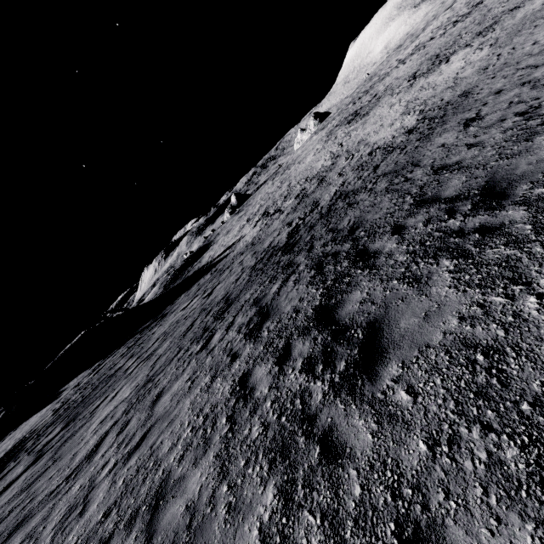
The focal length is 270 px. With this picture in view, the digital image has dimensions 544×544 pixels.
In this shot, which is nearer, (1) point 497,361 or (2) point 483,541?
(2) point 483,541

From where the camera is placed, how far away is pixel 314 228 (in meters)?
13.0

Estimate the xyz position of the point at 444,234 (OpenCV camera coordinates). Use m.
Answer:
(3.28, -0.72, 5.19)

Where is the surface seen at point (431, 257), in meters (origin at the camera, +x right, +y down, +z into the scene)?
(2.84, -0.26, 4.84)

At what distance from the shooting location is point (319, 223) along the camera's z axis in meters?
13.2

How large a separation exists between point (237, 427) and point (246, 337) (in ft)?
9.92

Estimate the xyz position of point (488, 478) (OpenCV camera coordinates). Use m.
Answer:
(1.62, 1.54, 2.04)

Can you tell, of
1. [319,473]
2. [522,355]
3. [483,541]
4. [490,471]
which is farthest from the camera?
[319,473]

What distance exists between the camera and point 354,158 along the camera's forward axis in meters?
21.8

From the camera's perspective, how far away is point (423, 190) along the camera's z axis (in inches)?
304

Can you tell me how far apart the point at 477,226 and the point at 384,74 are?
71.9 m

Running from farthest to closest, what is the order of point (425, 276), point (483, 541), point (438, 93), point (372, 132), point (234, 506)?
point (372, 132)
point (438, 93)
point (425, 276)
point (234, 506)
point (483, 541)

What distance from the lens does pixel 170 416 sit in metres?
6.48

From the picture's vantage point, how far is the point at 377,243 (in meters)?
6.83

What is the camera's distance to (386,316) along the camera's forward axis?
432 cm

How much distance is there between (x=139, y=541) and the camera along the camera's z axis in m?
3.82

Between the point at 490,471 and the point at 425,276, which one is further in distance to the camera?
the point at 425,276

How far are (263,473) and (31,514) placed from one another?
7868 millimetres

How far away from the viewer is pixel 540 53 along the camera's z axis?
10.7 meters

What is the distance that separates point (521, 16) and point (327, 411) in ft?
86.0

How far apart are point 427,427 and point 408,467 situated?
408 mm

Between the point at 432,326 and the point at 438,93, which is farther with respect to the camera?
the point at 438,93

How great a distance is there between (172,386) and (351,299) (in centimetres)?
589
